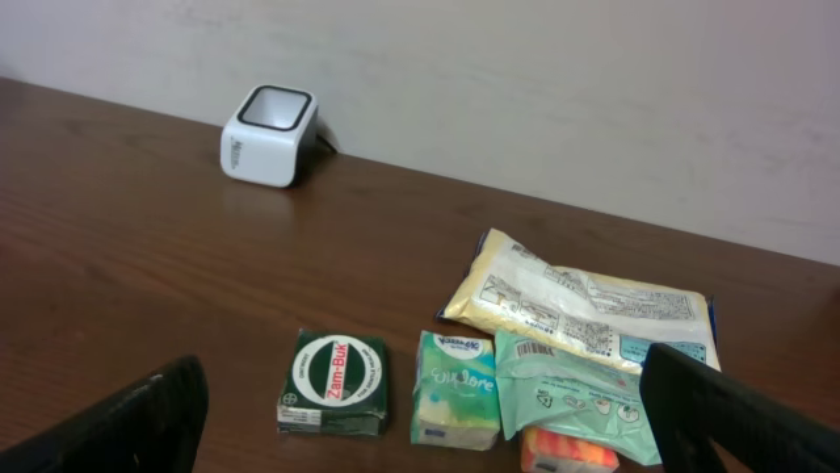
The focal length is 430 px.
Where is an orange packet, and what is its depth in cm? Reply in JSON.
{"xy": [565, 451], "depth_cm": 23.7}
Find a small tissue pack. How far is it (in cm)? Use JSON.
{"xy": [454, 389], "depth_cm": 26.2}
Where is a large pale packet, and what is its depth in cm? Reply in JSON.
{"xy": [576, 302], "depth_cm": 35.0}
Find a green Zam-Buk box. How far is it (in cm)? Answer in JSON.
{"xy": [334, 382], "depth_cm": 25.5}
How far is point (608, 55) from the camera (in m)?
0.511
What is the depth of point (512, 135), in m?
0.576
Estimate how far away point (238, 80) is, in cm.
59.6
